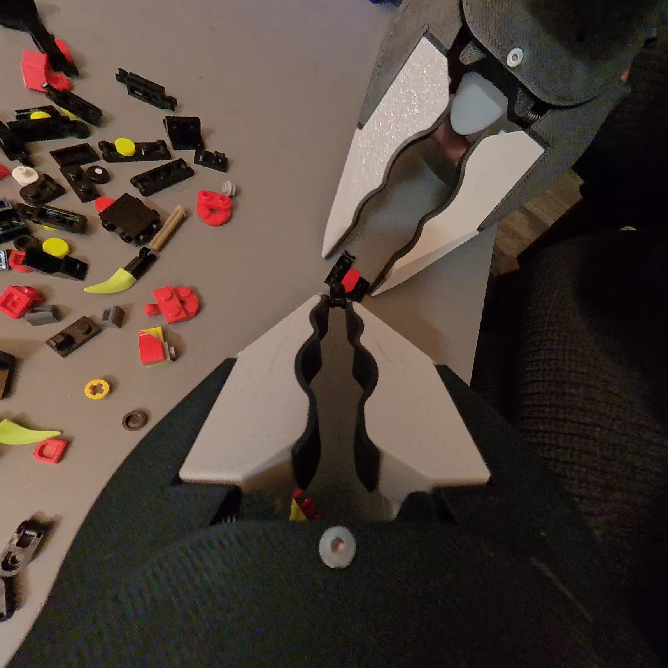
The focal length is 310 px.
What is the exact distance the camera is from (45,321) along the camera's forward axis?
0.411ft

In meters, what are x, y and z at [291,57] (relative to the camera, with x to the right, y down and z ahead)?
(-0.028, -0.190, 0.217)

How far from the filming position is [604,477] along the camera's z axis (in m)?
0.135

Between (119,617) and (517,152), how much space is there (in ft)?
0.607

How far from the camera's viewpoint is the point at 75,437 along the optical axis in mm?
121

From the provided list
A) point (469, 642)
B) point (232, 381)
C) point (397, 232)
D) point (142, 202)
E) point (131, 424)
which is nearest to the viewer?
point (469, 642)

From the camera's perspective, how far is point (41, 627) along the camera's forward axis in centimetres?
4.6

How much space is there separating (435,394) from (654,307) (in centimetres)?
17.6

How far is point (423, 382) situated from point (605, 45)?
0.478 ft

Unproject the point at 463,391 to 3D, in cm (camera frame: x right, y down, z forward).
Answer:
(3.6, 1.6, 8.4)

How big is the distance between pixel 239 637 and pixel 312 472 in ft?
0.125

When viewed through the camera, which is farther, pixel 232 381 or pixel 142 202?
pixel 142 202

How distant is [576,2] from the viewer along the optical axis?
0.364 feet

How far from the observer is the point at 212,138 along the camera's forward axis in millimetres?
177

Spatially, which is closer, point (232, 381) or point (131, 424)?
point (232, 381)

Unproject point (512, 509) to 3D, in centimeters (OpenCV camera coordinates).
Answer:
(3.4, 3.3, 5.8)

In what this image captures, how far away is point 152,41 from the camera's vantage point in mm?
179

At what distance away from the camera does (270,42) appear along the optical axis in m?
0.214

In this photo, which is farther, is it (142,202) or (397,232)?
(397,232)

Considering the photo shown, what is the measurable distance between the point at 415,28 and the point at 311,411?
0.154 metres

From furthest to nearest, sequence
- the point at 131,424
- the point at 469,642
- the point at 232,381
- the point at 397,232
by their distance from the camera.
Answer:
the point at 397,232 → the point at 131,424 → the point at 232,381 → the point at 469,642

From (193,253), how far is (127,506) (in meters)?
0.124

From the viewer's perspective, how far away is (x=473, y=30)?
11.9 cm
